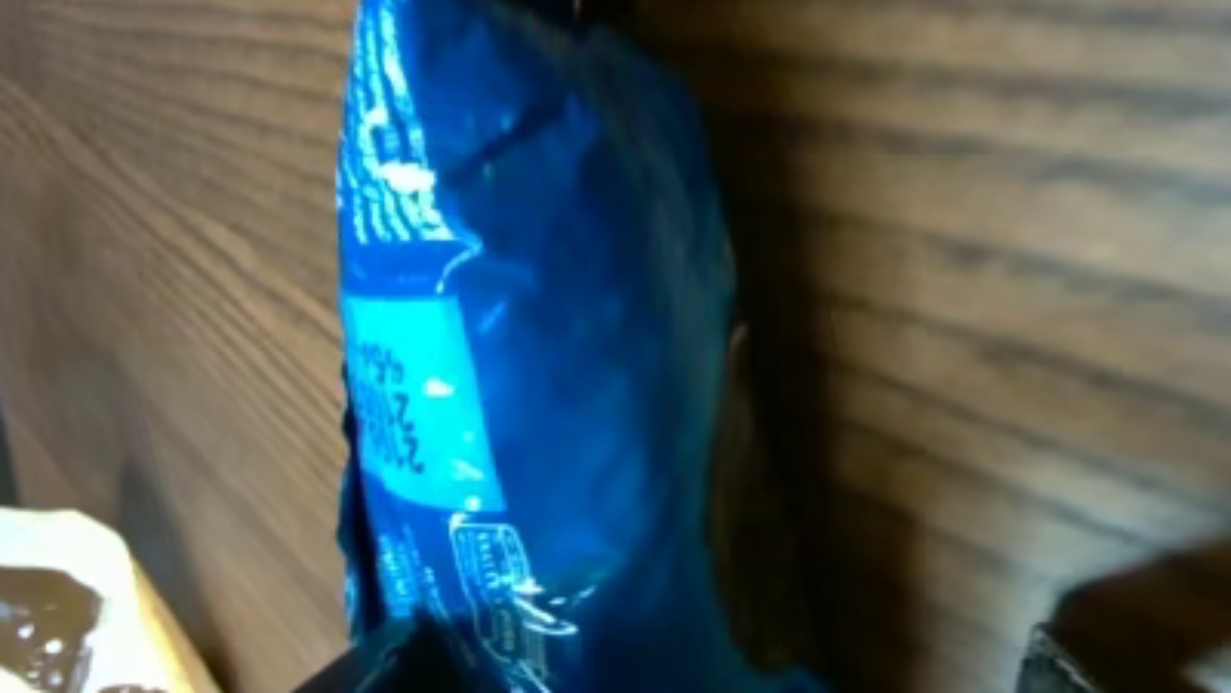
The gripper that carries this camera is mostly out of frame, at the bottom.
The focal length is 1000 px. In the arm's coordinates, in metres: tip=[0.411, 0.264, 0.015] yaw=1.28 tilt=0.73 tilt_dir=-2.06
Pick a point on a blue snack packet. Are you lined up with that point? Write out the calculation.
Blue snack packet: at (561, 509)
Spot straight below the gripper: (718, 675)
Offset right in the picture: about -0.004 m
Offset up in the picture: about 0.022 m
Picture right, in the arm's axes = (cos(yaw), sin(yaw)) = (cos(1.28), sin(1.28)) = (0.287, 0.958)
Picture up, in the arm's axes = (-sin(yaw), cos(yaw)) = (-0.958, 0.287)
Move = offset right * picture right + offset up * picture up = -0.004 * (0.287, 0.958) + 0.022 * (-0.958, 0.287) = (-0.022, 0.002) m
Target = tip + move = (0.411, 0.264) + (-0.022, 0.002) = (0.389, 0.266) m
Length of the move = sqrt((-0.022)^2 + 0.002^2) = 0.022 m
Lined up (within 0.02 m)? 0.022 >= 0.02, so no
